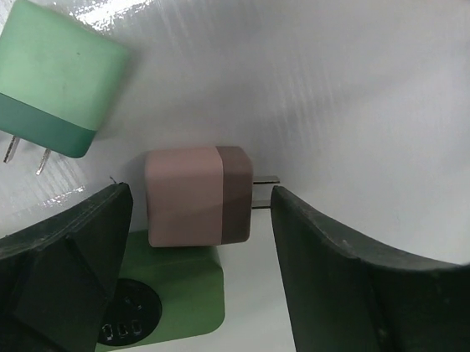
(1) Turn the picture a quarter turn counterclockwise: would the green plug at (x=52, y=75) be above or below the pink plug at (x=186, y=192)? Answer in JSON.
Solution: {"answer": "below"}
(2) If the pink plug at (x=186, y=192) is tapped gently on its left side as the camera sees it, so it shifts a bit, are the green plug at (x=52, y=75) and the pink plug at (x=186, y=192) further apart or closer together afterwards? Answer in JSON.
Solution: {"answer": "further apart"}
